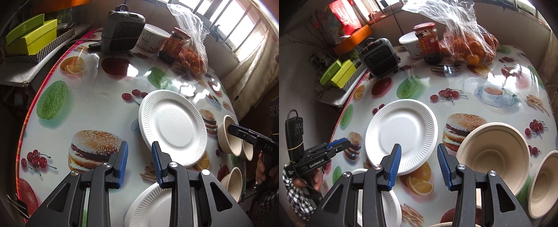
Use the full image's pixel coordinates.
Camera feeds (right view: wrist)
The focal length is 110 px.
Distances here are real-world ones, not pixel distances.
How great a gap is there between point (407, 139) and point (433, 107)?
89mm

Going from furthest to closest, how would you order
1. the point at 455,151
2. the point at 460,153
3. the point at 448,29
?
the point at 448,29
the point at 455,151
the point at 460,153

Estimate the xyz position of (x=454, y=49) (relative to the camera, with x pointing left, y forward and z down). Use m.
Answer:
(-0.111, 0.264, -0.212)

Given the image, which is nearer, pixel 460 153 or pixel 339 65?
pixel 460 153

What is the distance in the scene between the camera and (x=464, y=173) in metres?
0.066

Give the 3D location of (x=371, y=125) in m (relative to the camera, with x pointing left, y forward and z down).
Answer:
(0.121, 0.256, 0.017)

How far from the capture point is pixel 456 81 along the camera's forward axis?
0.256 metres

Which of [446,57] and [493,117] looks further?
[446,57]

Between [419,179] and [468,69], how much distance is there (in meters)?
0.308

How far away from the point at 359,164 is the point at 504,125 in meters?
0.329

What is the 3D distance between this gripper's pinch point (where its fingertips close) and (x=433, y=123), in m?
0.086

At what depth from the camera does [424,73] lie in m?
0.306

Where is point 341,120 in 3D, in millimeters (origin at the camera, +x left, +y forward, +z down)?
(306, 347, 7)

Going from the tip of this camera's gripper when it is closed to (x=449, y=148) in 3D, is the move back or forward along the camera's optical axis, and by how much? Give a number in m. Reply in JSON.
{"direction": "forward", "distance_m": 0.061}

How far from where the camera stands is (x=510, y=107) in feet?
0.584

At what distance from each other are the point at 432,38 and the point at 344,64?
0.468 meters

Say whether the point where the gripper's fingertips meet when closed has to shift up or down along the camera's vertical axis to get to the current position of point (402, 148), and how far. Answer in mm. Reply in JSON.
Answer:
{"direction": "down", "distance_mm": 25}

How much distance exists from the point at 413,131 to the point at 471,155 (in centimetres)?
12.8

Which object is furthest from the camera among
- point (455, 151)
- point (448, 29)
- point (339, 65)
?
point (339, 65)

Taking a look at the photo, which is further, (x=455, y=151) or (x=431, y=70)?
(x=431, y=70)

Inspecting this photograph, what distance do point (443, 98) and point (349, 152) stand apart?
0.305 meters

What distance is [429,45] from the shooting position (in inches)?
10.20

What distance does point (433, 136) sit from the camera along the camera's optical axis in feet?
0.636

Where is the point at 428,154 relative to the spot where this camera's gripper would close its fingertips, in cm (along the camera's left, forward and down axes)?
(-1.6, 5.0, 2.6)

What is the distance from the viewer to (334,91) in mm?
551

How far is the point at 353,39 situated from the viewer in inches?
15.34

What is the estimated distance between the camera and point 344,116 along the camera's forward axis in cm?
34.9
